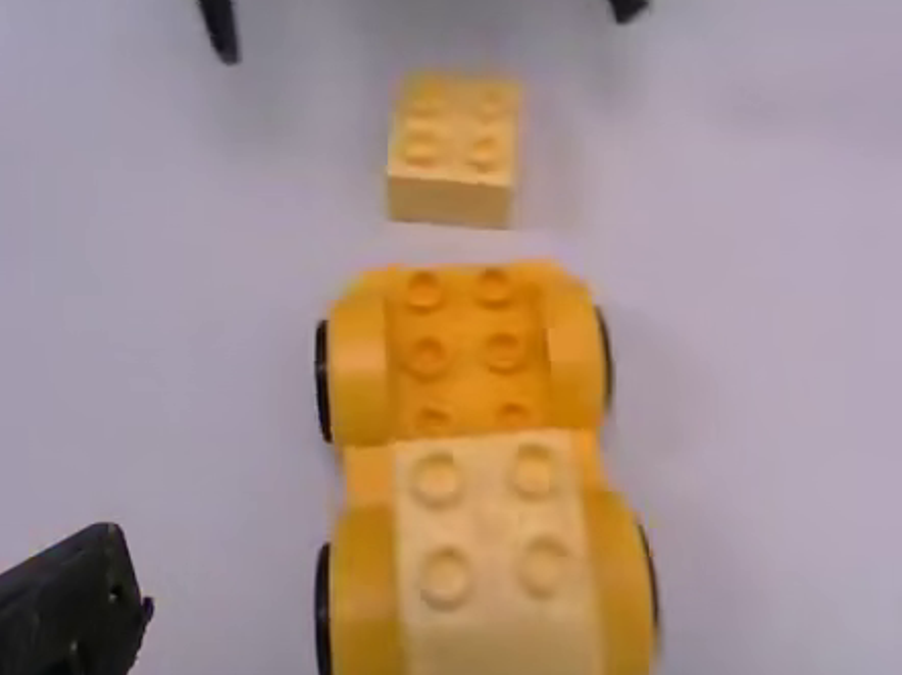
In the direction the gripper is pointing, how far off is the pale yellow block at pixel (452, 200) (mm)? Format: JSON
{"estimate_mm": 124}

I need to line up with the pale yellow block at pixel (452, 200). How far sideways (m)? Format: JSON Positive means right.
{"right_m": -0.019}

